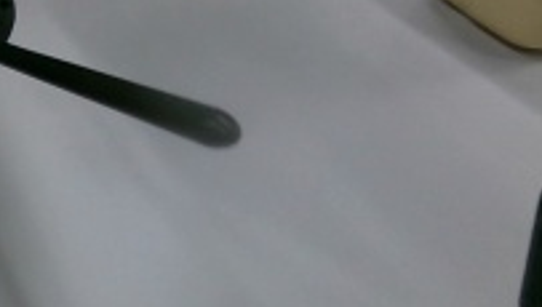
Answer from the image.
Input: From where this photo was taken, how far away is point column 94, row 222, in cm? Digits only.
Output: 21.2
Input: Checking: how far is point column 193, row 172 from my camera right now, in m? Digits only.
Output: 0.233
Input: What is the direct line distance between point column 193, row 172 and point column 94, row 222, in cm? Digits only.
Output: 4.5
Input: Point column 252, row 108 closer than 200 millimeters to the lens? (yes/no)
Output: no
